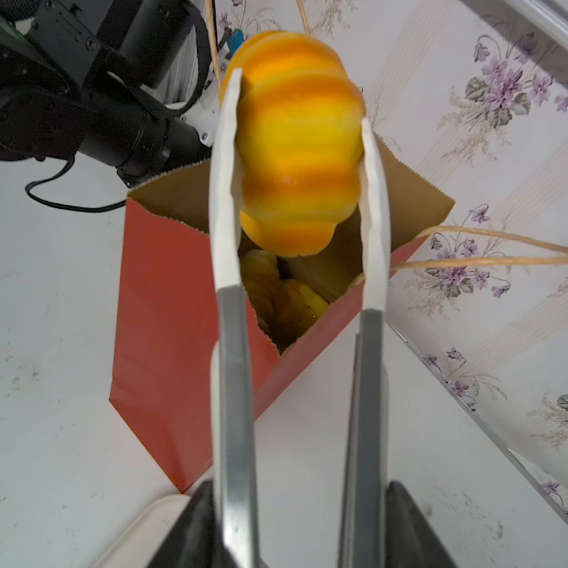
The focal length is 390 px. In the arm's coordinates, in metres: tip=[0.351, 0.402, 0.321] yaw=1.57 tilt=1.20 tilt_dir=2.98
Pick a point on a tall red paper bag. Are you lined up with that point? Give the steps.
Tall red paper bag: pixel (169, 308)
Where the gripper would land, going straight down: (296, 502)
Gap right in the picture: about -0.040 m
Gap up in the picture: about 0.102 m
Picture right, in the arm's axes = (cos(yaw), sin(yaw)) = (cos(1.57), sin(1.57)) = (0.001, 1.000)
Picture up, in the arm's axes = (-sin(yaw), cos(yaw)) = (-1.000, 0.001)
Move = gap right * picture right + gap up * picture up = -0.040 * (0.001, 1.000) + 0.102 * (-1.000, 0.001) = (-0.102, -0.040) m
Goal = tip + move = (0.351, 0.402) + (-0.102, -0.040) = (0.249, 0.362) m
Length of the move = sqrt((-0.102)^2 + (-0.040)^2) = 0.110 m
Lined up (within 0.02 m)? 0.110 >= 0.02, so no
